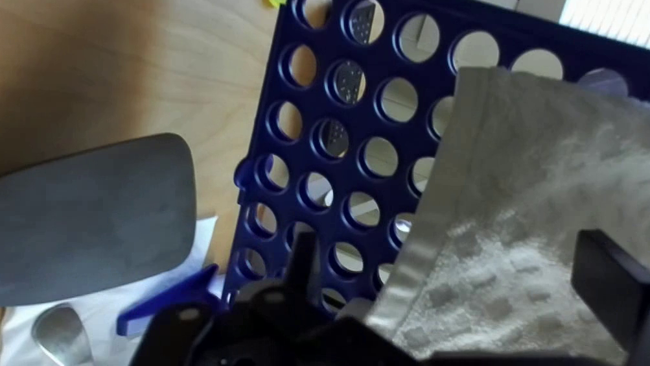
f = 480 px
Q1. The white cloth @ (544, 205) and point (161, 82): which is further from the camera?
A1. Point (161, 82)

Q2. how far point (35, 100) from the white cloth @ (544, 205)
A2. 220 millimeters

Q3. Distance, point (161, 82) to point (487, 227)?
A3. 202 millimeters

Q4. quick check: point (149, 181) or point (197, 66) closer to cam?
A4. Point (149, 181)

Q5. I wonder if point (464, 136) is further away from the camera than point (333, 17). Write 1 for yes and 0 for no.
A5. 0

Q6. How far away from the viewer does point (35, 100) sit?
A6. 219 millimeters

Q7. Let me know the depth of point (487, 227).
A7. 172 millimeters

